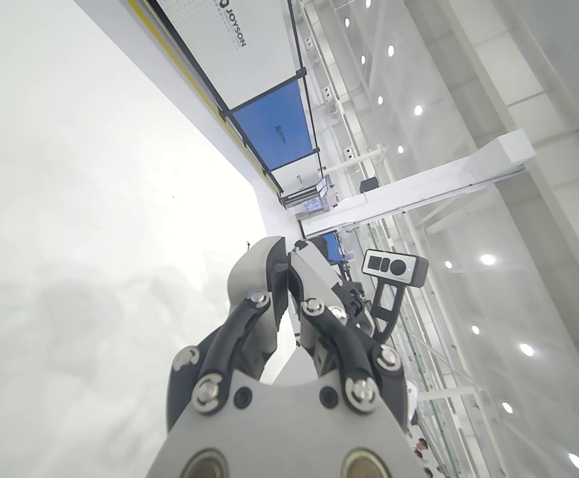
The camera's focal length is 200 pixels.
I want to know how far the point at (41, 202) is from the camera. About 0.5 ft.
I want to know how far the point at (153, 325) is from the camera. About 0.7 ft.
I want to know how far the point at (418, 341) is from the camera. About 14.3 ft.
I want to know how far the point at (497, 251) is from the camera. About 9.5 ft.
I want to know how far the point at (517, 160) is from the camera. About 7.2 ft.
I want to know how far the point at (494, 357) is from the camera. About 10.7 ft.
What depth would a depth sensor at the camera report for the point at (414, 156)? It's roughly 12.4 ft from the lens.
